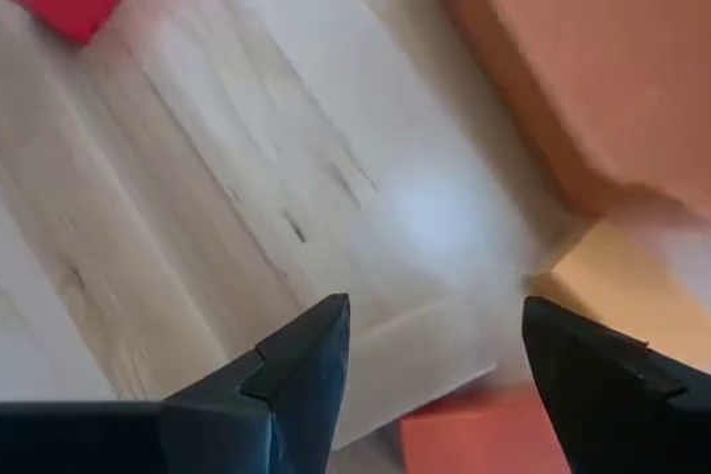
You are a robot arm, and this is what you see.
How far off are the gripper fingertips from the orange block at (631, 306) (inches)?
~3 in

Alignment to the red-orange block at (485, 432), two components please: lateral and vertical. Give it in inches.
right: 1 in, down: 2 in

How far in front of the tool tip does the tan block at (412, 345) sit along the gripper's pointing direction, ignoring sideways offset (inches)?
~2 in

